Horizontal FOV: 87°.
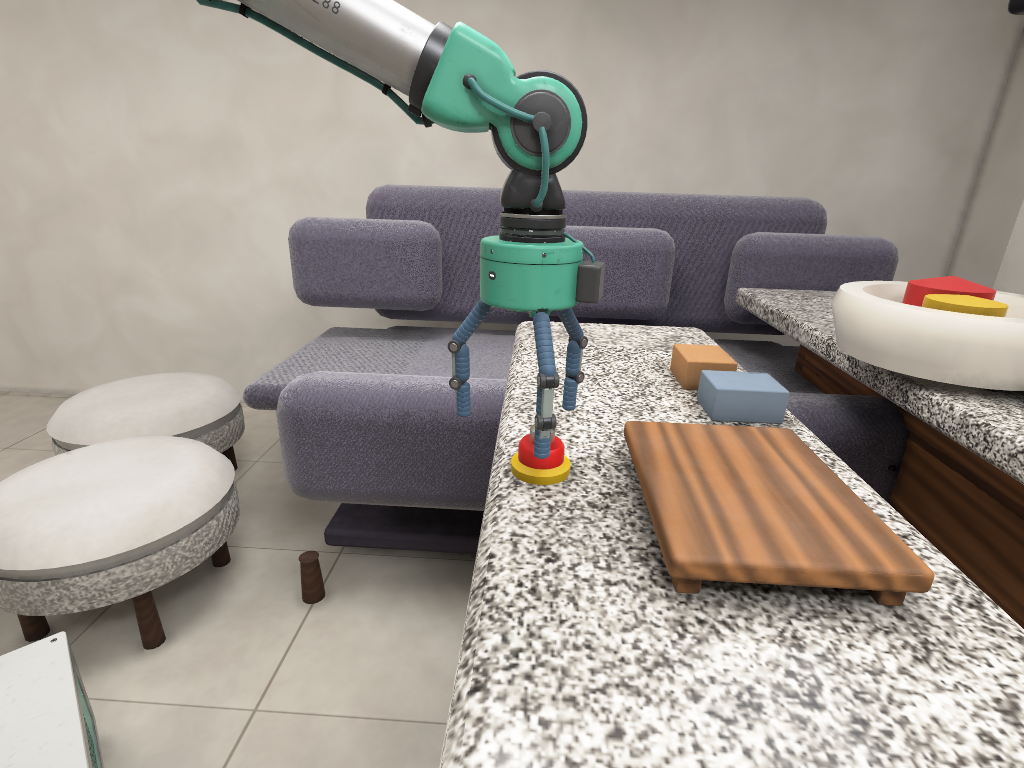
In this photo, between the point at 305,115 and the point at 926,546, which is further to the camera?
the point at 305,115

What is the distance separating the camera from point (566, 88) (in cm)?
44.4

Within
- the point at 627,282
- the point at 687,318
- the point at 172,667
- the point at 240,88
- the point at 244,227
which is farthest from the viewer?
the point at 244,227

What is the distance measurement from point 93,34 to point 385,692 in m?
3.08

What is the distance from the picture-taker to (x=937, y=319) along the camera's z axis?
0.91 m

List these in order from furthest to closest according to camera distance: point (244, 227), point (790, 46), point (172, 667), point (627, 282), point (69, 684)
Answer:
point (244, 227) → point (790, 46) → point (627, 282) → point (172, 667) → point (69, 684)

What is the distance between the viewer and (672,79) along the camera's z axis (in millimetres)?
2416

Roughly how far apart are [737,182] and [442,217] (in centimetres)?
144.7

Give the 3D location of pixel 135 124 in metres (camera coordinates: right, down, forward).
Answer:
(-1.817, -1.253, 2.600)

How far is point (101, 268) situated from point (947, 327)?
354.6cm

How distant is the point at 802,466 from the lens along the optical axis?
1.825 ft

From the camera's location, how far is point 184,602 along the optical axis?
1.65 metres

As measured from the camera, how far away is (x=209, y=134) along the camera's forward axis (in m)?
2.60

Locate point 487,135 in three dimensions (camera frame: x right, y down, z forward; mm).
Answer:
(-115, -1170, 2536)

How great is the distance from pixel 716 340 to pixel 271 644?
1.98 m

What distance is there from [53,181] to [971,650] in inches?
146.62

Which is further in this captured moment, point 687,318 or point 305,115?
point 305,115

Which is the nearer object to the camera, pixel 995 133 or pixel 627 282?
pixel 627 282

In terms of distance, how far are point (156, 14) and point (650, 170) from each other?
2358 millimetres

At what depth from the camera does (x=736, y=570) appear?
1.358 ft

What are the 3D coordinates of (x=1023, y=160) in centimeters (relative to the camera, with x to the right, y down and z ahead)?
(213.7, -93.4, 225.0)

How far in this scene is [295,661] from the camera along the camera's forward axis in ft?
4.80

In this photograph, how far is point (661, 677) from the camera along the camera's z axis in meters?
0.36
